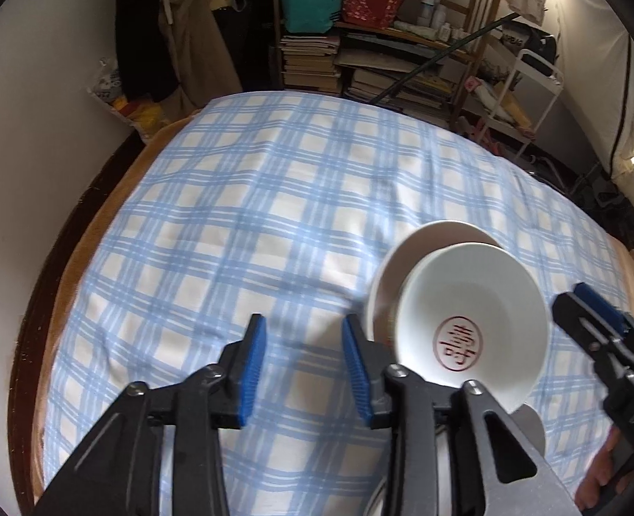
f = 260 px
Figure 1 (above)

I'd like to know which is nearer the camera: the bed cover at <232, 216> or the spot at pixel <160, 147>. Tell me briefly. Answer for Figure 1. The bed cover at <232, 216>, I think.
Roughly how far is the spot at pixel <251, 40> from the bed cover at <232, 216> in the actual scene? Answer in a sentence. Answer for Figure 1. That's roughly 35.1 inches.
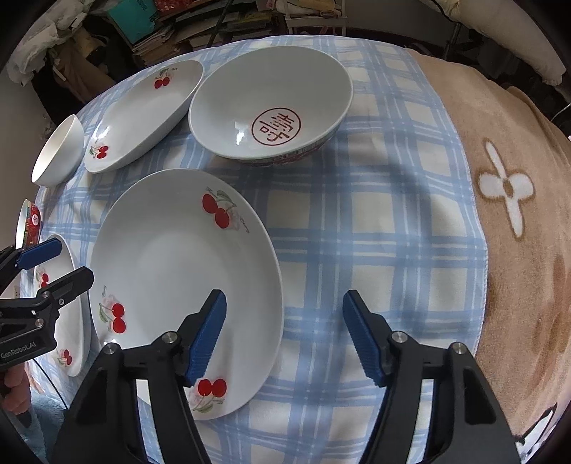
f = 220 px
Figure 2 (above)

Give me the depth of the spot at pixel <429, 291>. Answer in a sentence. I'd estimate 4.7 inches.
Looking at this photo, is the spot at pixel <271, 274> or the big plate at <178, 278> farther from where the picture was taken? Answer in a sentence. I'd go with the big plate at <178, 278>.
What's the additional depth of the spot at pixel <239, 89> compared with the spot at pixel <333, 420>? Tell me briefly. Around 1.6 inches, I think.
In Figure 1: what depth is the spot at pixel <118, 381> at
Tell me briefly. 6.6 inches or so.
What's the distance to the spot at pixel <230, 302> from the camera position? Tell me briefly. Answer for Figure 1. Somewhere near 7.8 inches.
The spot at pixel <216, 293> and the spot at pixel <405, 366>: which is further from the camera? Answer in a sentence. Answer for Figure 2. That's the spot at pixel <216, 293>.
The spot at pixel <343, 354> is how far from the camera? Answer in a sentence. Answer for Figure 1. It's roughly 7.2 inches from the lens.
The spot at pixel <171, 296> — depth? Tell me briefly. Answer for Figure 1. 7.9 inches from the camera.
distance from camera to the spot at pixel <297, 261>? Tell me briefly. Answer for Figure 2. Roughly 5.5 inches from the viewpoint.
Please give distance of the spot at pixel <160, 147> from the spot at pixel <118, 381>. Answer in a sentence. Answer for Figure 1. That's roughly 13.6 inches.
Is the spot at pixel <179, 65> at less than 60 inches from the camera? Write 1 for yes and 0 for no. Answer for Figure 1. 1
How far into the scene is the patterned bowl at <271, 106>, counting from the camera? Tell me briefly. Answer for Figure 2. About 6.5 inches.
